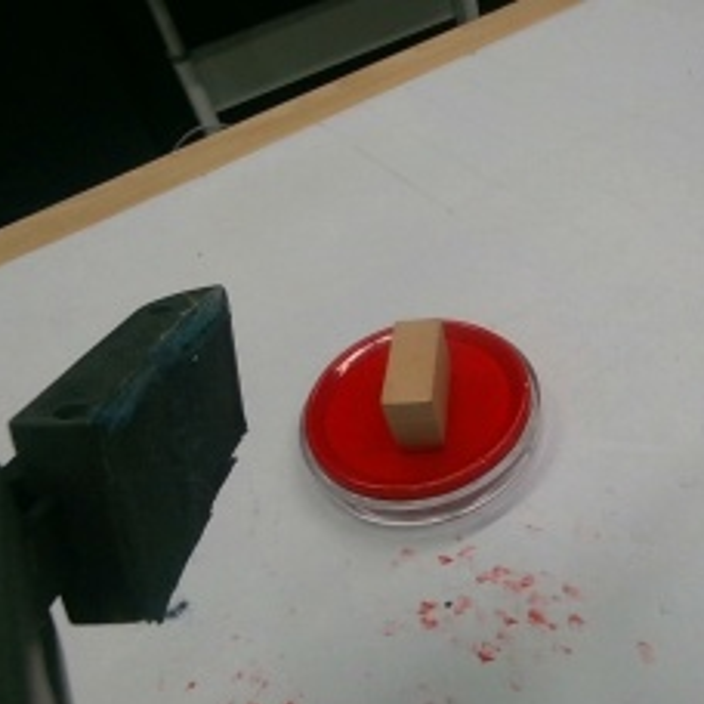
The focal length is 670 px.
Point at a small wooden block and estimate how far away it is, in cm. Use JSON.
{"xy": [415, 387], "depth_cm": 19.6}
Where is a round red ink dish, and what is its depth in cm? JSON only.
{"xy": [402, 486], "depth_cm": 19.9}
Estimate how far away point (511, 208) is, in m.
0.316
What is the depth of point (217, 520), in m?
0.221
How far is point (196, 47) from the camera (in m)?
1.509
